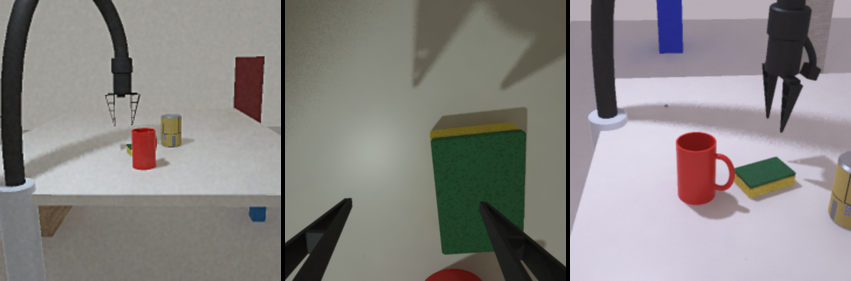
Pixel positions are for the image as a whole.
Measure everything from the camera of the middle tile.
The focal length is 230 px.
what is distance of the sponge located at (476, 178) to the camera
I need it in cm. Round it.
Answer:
Somewhere near 17 centimeters.
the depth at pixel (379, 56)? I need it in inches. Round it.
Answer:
7 inches.
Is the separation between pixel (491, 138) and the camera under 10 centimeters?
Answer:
No
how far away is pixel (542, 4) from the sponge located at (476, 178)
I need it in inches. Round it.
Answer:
That's roughly 5 inches.
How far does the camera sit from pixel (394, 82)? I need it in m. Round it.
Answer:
The camera is 0.17 meters from pixel (394, 82).
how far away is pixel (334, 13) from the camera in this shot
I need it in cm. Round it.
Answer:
Pixel (334, 13) sits about 16 centimeters away.
